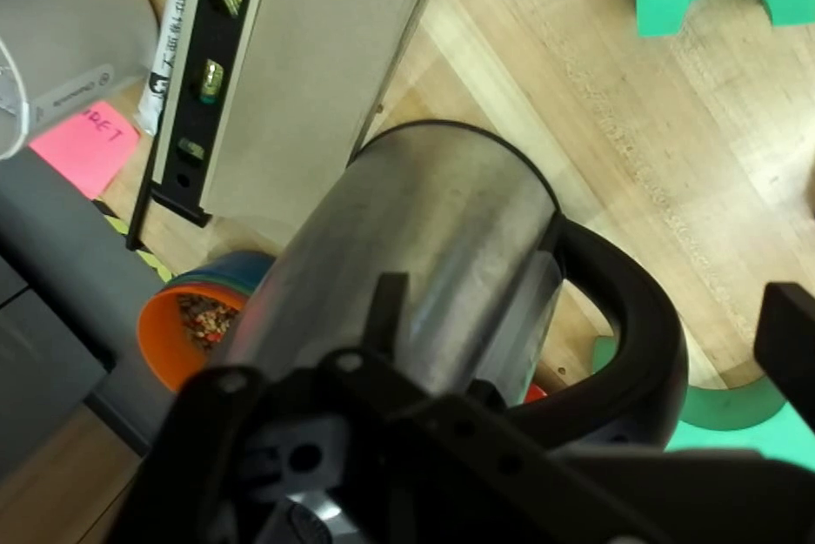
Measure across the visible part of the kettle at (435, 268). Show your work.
Real size ≈ 18.9 cm
Edges: (295, 234), (681, 328)
Size in the image = sqrt((681 - 295)^2 + (328 - 234)^2) = 397 px
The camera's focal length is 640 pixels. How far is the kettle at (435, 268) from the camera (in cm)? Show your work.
Depth = focal length * real size / size in the image = 640 * 18.9 / 397 = 30.5 cm
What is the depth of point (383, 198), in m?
0.324
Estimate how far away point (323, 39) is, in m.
0.364
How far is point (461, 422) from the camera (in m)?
0.091
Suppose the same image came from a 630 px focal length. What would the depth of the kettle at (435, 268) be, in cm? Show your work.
Depth = focal length * real size / size in the image = 630 * 18.9 / 397 = 30.0 cm
